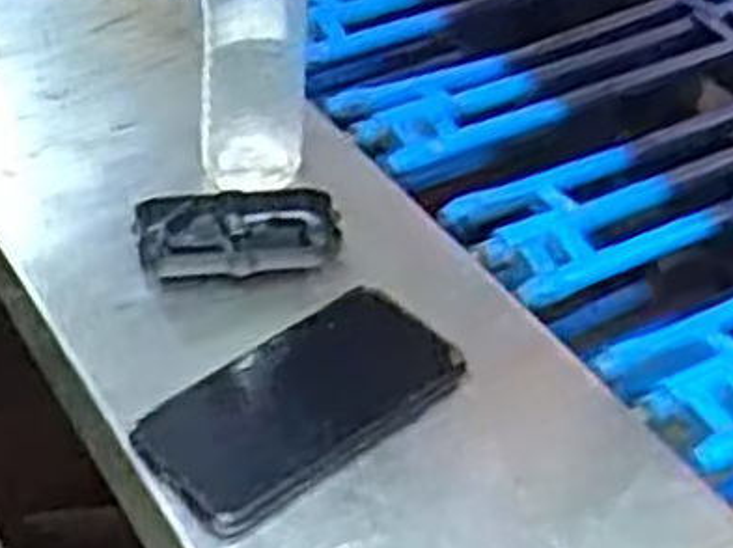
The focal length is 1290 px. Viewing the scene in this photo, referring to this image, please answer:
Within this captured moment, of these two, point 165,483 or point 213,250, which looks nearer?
point 165,483

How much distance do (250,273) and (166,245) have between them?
1.94 inches

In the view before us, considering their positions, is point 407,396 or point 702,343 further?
point 702,343

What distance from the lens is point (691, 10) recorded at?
3.508 feet

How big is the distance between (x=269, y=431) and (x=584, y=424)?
0.516ft

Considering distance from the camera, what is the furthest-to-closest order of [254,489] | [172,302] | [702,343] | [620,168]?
[620,168]
[702,343]
[172,302]
[254,489]

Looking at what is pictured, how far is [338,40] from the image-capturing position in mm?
1000

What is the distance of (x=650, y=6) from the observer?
1081mm

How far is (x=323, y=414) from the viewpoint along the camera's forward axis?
64.3cm

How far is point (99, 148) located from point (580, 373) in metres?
0.333

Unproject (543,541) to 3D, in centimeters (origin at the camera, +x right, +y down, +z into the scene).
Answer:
(7.9, 12.1, 61.0)

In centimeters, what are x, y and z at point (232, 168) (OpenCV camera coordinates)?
(-8.1, -6.3, 77.3)

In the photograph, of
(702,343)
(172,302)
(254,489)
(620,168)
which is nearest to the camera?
(254,489)

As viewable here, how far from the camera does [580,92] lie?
0.975 m

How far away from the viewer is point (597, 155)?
0.904 m

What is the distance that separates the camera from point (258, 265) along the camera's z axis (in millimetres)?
710

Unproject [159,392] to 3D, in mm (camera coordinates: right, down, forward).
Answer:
(-104, 60, 648)

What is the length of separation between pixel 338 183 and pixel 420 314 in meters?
0.109

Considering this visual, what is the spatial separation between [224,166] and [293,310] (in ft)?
0.411

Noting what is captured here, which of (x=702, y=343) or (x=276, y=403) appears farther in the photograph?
(x=702, y=343)

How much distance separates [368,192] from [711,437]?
23.0 cm

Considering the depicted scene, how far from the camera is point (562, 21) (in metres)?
1.053

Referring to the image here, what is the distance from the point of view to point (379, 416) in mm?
647
